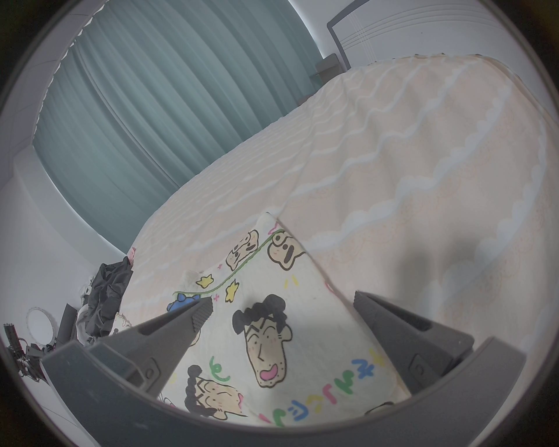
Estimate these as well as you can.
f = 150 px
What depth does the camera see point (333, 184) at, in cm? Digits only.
15.8
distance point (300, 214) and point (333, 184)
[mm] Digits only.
52
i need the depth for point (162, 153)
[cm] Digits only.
107.4
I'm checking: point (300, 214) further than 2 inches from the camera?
yes
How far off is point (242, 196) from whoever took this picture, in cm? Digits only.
27.1
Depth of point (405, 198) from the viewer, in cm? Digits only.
9.8
